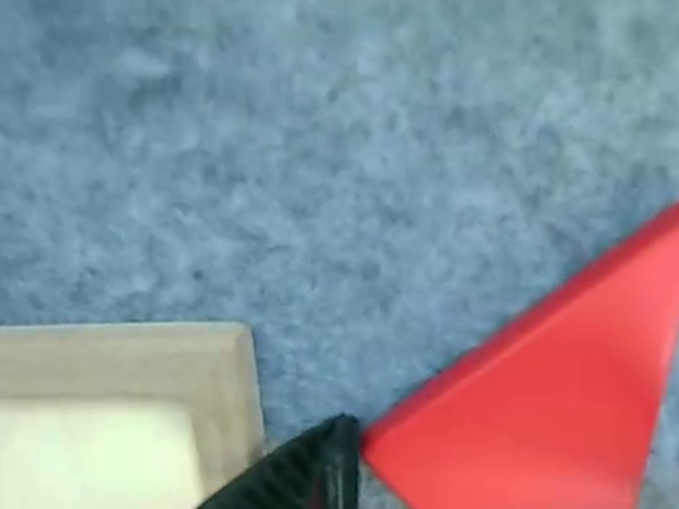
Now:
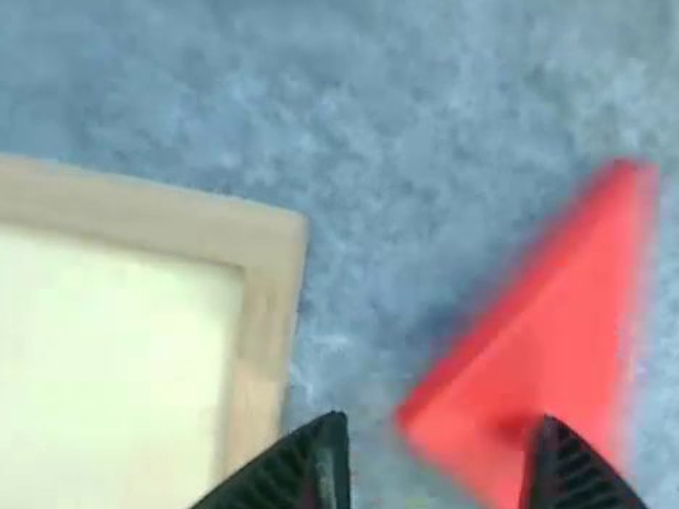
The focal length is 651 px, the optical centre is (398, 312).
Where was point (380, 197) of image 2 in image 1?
[316, 282]
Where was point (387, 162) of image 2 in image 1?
[312, 244]
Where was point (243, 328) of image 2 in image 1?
[202, 459]
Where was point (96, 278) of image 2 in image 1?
[46, 434]
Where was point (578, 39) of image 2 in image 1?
[485, 59]
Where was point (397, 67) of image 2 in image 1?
[293, 141]
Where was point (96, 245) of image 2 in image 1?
[35, 401]
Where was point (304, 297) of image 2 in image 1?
[265, 407]
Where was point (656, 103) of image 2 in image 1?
[597, 105]
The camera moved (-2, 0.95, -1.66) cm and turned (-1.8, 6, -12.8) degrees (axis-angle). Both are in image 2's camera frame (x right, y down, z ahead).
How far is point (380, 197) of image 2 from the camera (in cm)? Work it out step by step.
In image 1: (316, 282)
Lens distortion: small
With the camera's turn undone = (316, 282) rotated by (1.8, -6, 12.8) degrees = (257, 235)
Disparity in x = 257 - 380 = -123 px
Pixels from centre = 257 - 398 = -141 px
Depth = (focal length × move right - pixels from centre × move ahead) / disparity = (651 × (-2) - (-141) × (-1.66)) / (-123) = (-1302 - 234.06) / (-123) = -1536.06 / (-123) = 12.5 cm
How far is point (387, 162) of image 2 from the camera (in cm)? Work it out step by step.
In image 1: (312, 244)
Lens distortion: small
With the camera's turn undone = (312, 244) rotated by (1.8, -6, 12.8) degrees = (262, 196)
Disparity in x = 262 - 387 = -125 px
Pixels from centre = 262 - 398 = -136 px
Depth = (focal length × move right - pixels from centre × move ahead) / disparity = (651 × (-2) - (-136) × (-1.66)) / (-125) = (-1302 - 225.76) / (-125) = -1527.76 / (-125) = 12.2 cm
